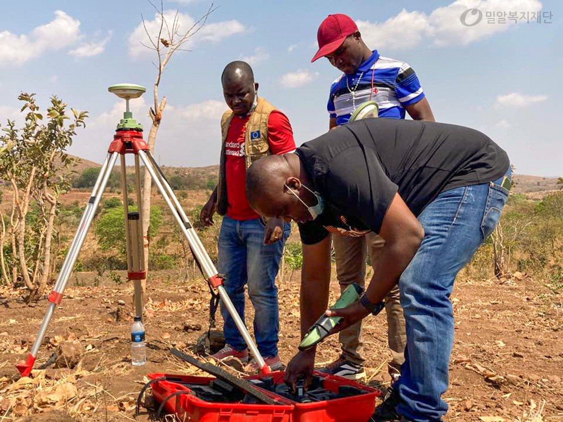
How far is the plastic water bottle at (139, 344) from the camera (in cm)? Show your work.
Edges: (138, 316), (138, 365)
True span: about 31.7 cm
Span in pixels = 365 - 316 = 49 px
Focal length: about 550 px
Distance from the camera = focal length * true span / span in pixels = 550 * 31.7 / 49 = 355.8 cm
